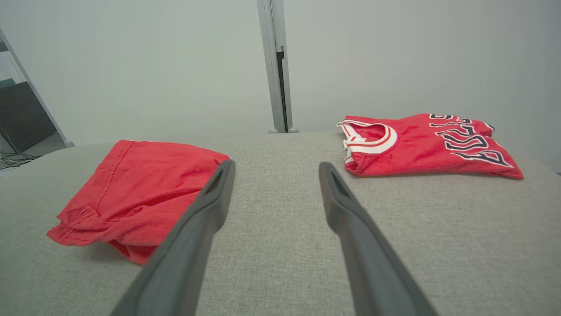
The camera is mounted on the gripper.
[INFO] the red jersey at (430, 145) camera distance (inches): 11.7
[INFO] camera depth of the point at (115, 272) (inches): 8.0
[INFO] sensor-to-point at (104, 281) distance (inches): 7.8
